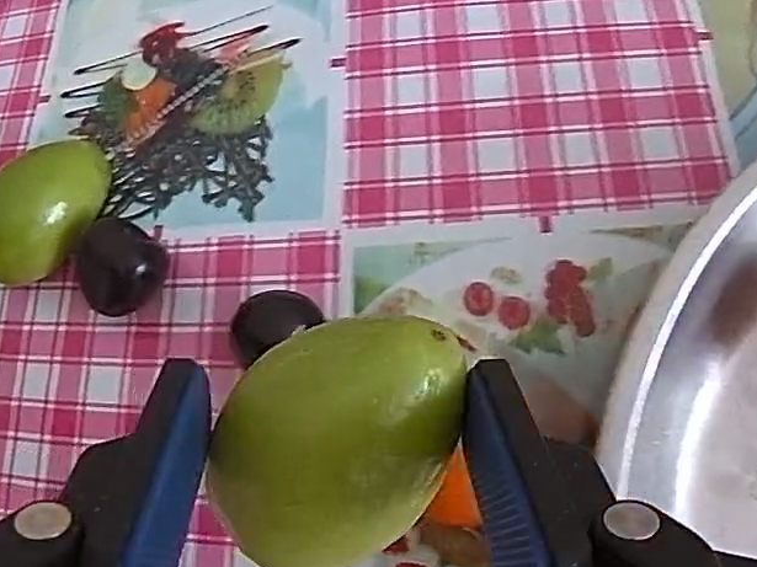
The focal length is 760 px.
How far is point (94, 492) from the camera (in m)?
0.086
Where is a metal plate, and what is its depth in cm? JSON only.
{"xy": [732, 421], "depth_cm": 17.8}
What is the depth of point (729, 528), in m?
0.166
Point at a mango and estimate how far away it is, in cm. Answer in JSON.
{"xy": [340, 464], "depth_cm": 11.3}
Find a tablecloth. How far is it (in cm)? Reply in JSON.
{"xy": [508, 47], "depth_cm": 24.9}
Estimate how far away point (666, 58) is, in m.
0.235
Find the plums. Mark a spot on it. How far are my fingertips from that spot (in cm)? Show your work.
Where the fingertips would meet: at (332, 387), depth ≈ 12.9 cm
Plums: at (122, 265), depth ≈ 22.0 cm
Ahead = object depth − fingertip depth = 22.0 − 12.9 = 9.1 cm
Right of the fingertips ≈ -6.2 cm
Down from the fingertips ≈ -1.1 cm
Distance = √(ahead² + right² + down²) = √(9.1² + (-6.2)² + (-1.1)²) = 11.1 cm
